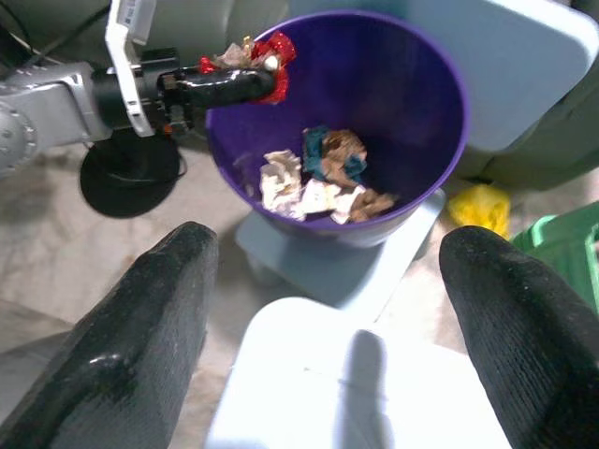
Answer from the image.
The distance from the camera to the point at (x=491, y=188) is 0.876 metres.
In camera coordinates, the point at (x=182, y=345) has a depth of 0.074 metres.
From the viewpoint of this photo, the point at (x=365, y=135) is 0.593 metres away.
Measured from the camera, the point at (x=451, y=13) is 0.398 metres away.
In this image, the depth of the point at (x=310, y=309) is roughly 0.166 metres.
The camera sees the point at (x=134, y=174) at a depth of 0.976 metres.
